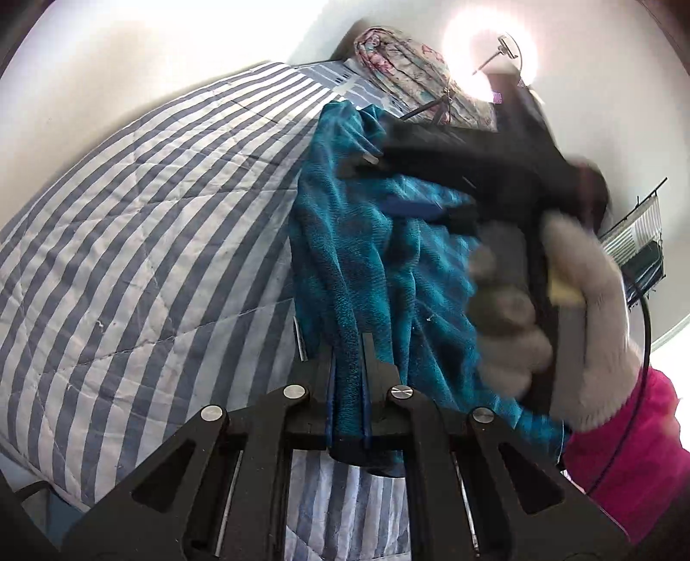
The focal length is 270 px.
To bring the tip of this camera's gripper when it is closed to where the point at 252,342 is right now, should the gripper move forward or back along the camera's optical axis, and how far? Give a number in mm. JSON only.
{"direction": "forward", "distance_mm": 40}

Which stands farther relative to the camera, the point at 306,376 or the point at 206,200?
the point at 206,200

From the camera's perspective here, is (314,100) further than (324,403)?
Yes

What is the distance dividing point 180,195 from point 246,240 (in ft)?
0.232

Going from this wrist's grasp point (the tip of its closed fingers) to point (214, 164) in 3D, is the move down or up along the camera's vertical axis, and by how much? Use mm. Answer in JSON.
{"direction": "up", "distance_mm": 142}

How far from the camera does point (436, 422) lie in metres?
0.062

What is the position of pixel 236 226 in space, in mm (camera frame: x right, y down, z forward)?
(-86, -42, 203)

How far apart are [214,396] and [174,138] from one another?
0.788 feet

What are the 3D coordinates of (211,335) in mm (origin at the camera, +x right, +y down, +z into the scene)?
(-86, 38, 157)

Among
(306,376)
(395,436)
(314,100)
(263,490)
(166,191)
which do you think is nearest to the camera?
(263,490)

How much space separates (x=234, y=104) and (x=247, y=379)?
337 millimetres

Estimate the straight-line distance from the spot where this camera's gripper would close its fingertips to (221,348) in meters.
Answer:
0.083

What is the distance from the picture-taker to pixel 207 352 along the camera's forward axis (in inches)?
5.93

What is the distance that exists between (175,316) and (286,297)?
0.276ft

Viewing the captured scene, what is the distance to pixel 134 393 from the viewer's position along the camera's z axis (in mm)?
111

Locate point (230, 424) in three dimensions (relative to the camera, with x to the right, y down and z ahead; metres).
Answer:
(-0.032, 0.041, 0.062)

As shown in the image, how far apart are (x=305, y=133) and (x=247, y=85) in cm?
15.3

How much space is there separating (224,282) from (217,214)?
60 mm

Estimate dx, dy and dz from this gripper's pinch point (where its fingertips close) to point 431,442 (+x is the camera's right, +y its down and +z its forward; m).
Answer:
(0.022, 0.006, -0.076)

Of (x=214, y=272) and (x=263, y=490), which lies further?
(x=214, y=272)

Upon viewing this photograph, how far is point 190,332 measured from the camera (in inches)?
5.92

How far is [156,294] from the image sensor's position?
0.145 meters

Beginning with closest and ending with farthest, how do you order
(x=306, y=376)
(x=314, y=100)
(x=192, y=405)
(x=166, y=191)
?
(x=306, y=376)
(x=192, y=405)
(x=166, y=191)
(x=314, y=100)

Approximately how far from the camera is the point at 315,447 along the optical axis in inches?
2.53

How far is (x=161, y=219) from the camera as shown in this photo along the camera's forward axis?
165 millimetres

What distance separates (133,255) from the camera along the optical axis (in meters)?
0.142

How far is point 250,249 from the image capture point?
0.661ft
